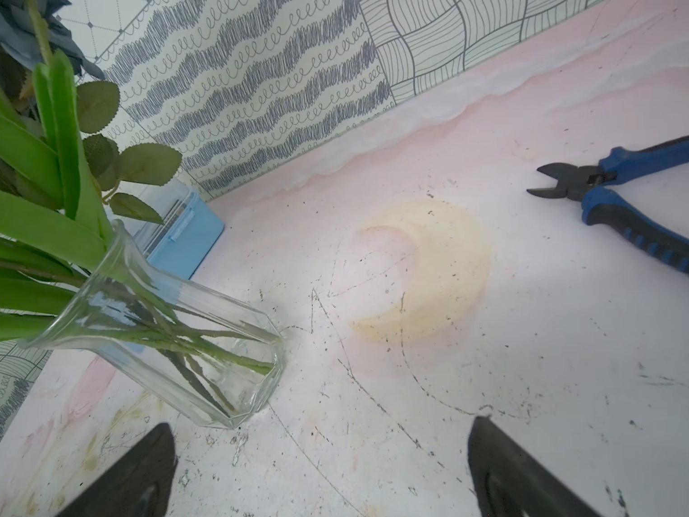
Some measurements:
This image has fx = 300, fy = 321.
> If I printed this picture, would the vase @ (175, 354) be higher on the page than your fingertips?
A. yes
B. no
A
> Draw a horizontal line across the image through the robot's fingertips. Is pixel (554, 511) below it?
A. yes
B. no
A
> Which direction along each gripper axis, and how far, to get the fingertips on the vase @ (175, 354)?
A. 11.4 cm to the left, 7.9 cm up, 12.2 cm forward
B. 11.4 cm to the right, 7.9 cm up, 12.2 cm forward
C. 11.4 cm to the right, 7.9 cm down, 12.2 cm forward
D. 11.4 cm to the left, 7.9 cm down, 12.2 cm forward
D
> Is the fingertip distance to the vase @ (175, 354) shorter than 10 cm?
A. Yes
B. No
B
